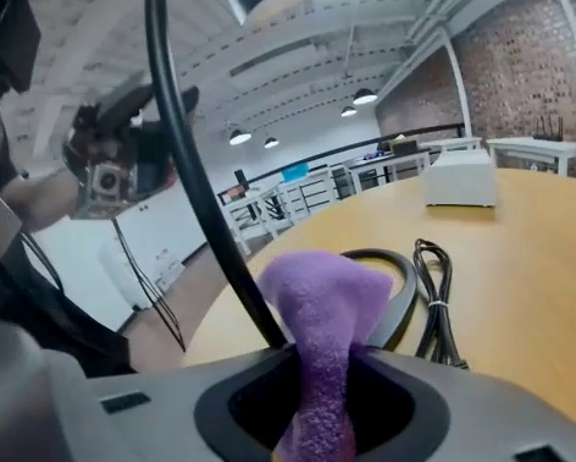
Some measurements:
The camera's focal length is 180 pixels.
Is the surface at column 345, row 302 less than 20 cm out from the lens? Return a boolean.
True
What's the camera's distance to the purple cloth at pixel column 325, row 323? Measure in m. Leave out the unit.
0.081
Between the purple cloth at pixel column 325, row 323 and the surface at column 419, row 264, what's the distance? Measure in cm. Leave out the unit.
14.7
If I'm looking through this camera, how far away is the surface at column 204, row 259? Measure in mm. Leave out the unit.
3402
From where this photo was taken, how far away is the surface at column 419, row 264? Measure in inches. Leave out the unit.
6.4
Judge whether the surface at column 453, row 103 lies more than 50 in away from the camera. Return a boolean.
True
